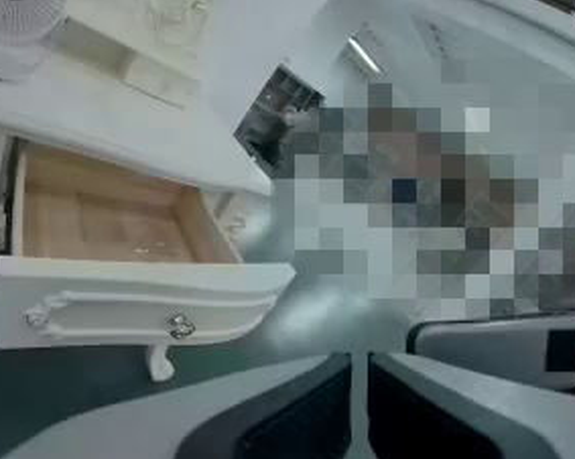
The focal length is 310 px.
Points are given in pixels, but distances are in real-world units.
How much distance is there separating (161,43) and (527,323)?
0.886 metres

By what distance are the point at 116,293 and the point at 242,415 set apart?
0.983 ft

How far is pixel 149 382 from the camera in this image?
95.6 cm

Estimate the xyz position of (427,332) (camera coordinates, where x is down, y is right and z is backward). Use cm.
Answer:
(4.5, 5.8, -11.9)

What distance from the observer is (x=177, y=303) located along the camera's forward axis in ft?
1.208

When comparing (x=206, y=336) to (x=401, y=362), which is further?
(x=206, y=336)

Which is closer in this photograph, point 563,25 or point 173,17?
point 173,17

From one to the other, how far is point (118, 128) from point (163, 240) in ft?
0.667

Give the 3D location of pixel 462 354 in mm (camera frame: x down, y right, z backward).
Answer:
(54, 70, -110)

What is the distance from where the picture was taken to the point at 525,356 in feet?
0.322

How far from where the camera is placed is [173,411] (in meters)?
0.077

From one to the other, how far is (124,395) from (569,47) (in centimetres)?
341.8

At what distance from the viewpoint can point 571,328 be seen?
92 millimetres

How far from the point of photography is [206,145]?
66.1 centimetres

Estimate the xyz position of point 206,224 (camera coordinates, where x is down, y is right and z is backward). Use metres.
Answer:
(-0.008, -0.148, -0.573)

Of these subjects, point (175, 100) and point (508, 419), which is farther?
point (175, 100)

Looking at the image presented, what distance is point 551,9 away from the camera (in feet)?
5.124

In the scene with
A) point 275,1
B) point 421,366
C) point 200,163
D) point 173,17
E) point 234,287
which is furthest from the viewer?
point 275,1

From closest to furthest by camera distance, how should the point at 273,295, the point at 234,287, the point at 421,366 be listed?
the point at 421,366
the point at 234,287
the point at 273,295

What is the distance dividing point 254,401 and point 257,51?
99.6 cm

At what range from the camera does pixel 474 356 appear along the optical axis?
10.8 cm

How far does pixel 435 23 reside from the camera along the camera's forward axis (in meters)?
2.657

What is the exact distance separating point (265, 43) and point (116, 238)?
0.718 metres
